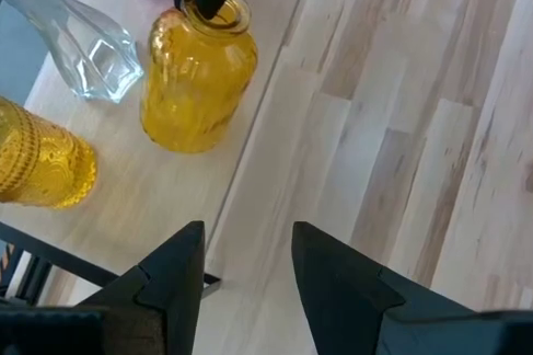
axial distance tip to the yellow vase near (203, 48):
9 centimeters
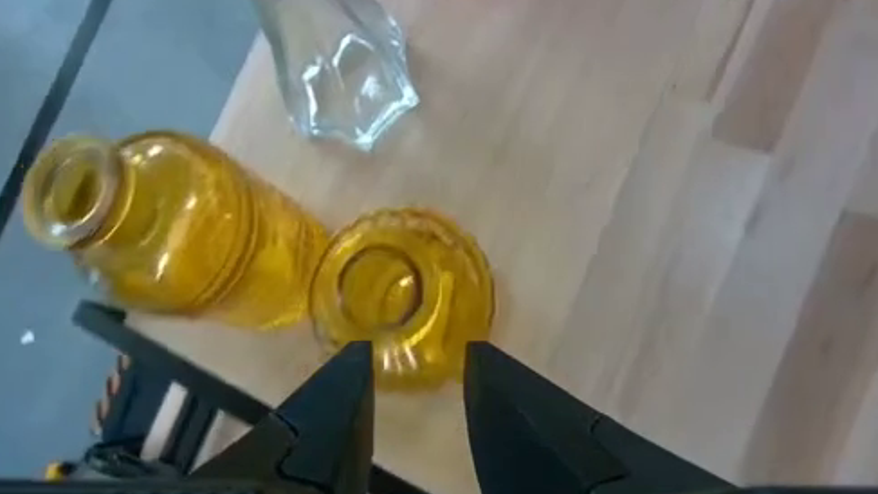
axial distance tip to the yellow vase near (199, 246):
8 centimeters
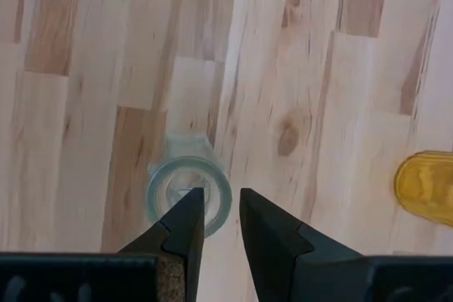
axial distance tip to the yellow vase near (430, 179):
10 centimeters
